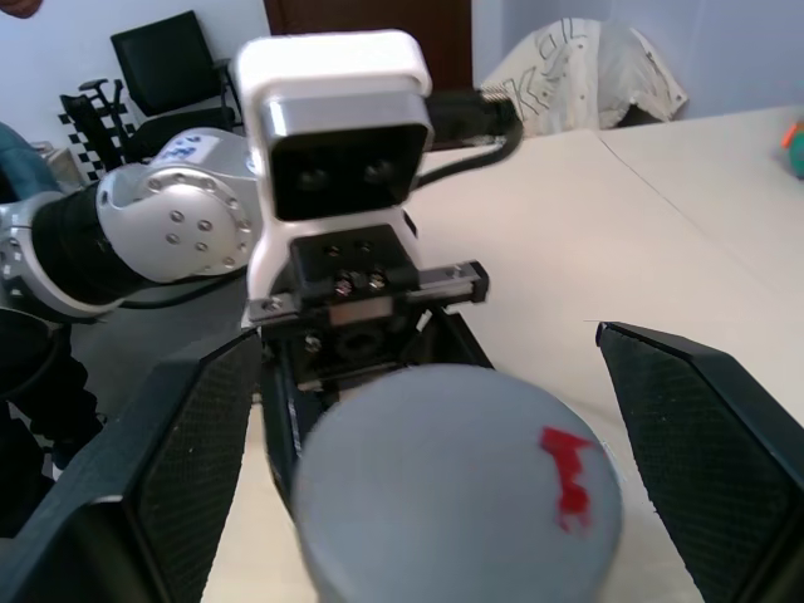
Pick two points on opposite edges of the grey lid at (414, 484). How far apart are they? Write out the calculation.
True span: about 4.8 cm
Endpoints: (294, 484), (618, 484)
Apparent span = 618 - 294 = 324 px
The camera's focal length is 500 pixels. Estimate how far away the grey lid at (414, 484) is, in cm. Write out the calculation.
Distance from the camera = focal length * true span / apparent span = 500 * 4.8 / 324 = 7.4 cm
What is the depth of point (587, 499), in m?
0.070
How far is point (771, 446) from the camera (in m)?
0.059
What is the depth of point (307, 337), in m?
0.146
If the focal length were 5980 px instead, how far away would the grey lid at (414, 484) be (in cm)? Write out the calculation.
Distance from the camera = focal length * true span / apparent span = 5980 * 4.8 / 324 = 88.6 cm
